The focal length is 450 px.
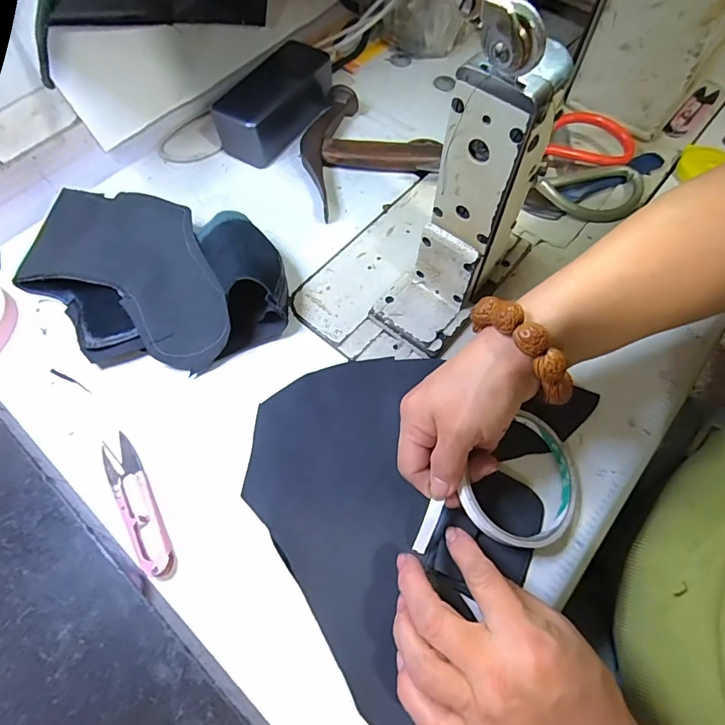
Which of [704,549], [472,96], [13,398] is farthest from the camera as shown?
[13,398]

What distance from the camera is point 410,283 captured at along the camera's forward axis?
0.367 meters

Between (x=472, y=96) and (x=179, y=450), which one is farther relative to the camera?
(x=179, y=450)

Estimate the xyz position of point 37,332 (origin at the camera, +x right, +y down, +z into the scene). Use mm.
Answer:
(-260, -24, 362)

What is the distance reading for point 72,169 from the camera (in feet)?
1.380

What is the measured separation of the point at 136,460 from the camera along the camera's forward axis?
317mm

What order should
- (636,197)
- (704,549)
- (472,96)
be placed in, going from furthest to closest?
(636,197) → (704,549) → (472,96)

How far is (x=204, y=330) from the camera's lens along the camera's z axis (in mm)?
341

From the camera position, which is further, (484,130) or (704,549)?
(704,549)

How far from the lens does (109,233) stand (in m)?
0.369

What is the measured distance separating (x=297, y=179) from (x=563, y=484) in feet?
1.173

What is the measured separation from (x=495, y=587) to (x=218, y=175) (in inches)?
16.58

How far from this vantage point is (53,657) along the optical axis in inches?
9.72

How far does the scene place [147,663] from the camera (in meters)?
0.245

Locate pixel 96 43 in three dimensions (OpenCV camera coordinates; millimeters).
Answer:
(-229, -275, 381)

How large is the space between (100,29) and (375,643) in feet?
1.693

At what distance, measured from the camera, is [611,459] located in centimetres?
31.4

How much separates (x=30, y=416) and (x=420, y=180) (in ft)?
1.248

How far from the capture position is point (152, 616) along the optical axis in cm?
25.5

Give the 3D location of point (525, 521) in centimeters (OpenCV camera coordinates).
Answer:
(10.8, 10.5, 29.7)

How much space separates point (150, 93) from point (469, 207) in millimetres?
352

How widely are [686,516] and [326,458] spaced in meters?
0.260
